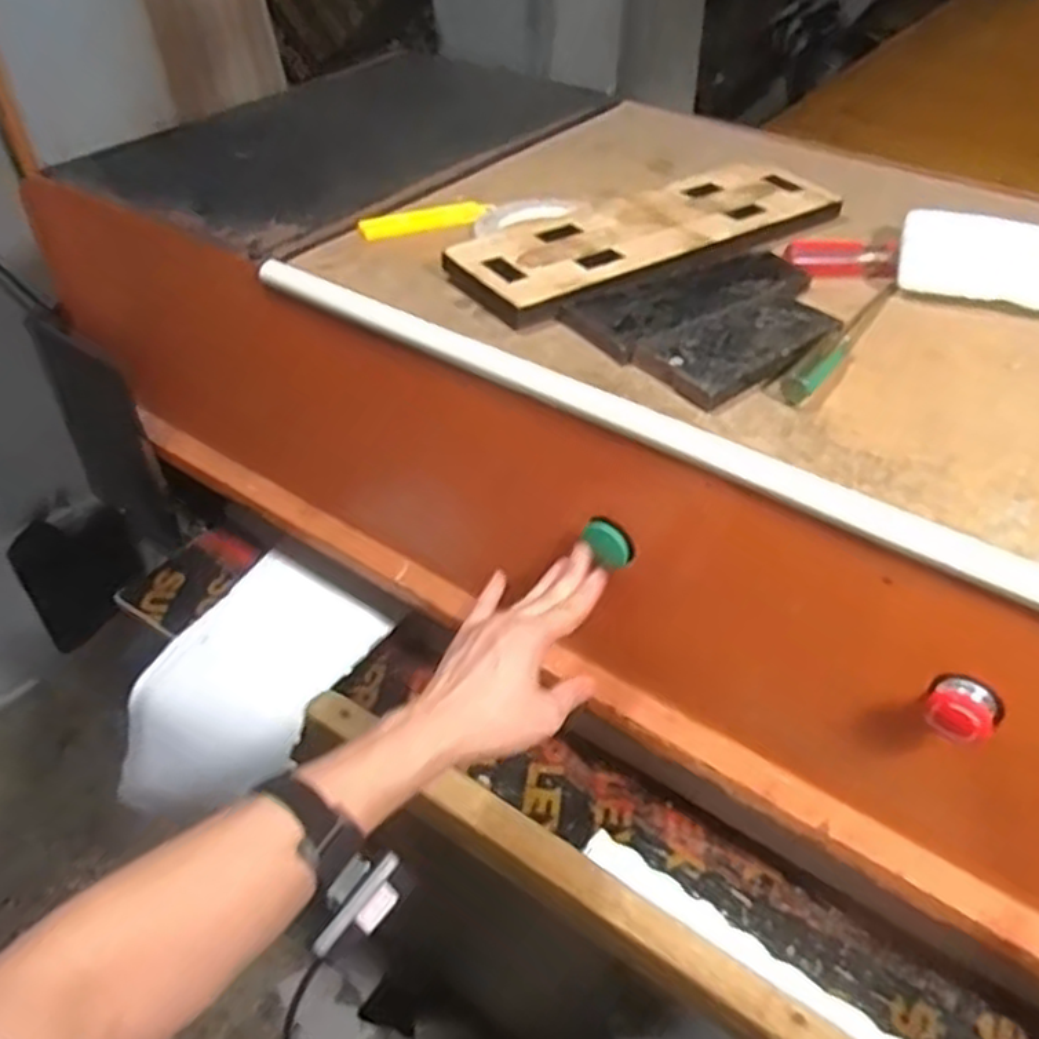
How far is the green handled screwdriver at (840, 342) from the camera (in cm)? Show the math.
Edges: (896, 289), (783, 402)
True size parallel to the image plane ≈ 11.8 cm
Size in the image = √((896 − 783)² + (402 − 289)²) = 160 px
Focal length ≈ 940 px
Depth = focal length × true size / size in the image = 940 × 11.8 / 160 = 69.3 cm
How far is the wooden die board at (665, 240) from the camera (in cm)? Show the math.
Edges: (466, 294), (814, 184)
True size parallel to the image plane ≈ 31.2 cm
Size in the image = √((814 − 466)² + (294 − 184)²) = 365 px
Depth = focal length × true size / size in the image = 940 × 31.2 / 365 = 80.4 cm
